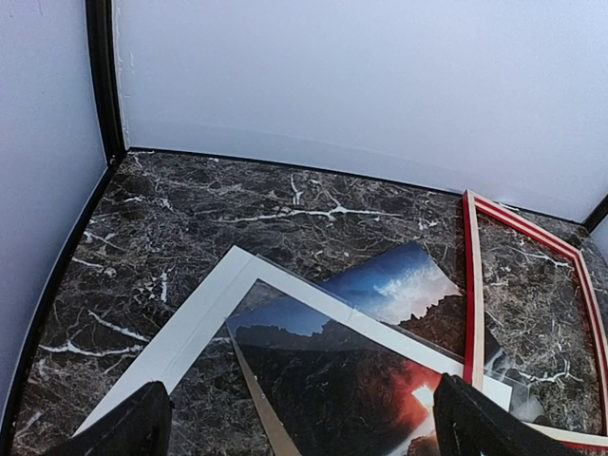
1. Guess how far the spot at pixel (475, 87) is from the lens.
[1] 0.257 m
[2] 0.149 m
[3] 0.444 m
3
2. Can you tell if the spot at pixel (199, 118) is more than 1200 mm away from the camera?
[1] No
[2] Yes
1
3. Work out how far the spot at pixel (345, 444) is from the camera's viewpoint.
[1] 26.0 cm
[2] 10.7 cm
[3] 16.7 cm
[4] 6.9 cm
1
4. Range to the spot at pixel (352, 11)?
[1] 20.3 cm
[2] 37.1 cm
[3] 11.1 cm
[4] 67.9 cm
2
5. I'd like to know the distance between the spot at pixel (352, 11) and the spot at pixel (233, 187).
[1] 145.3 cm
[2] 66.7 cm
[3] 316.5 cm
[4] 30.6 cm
4
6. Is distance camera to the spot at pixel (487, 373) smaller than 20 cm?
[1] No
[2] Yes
1
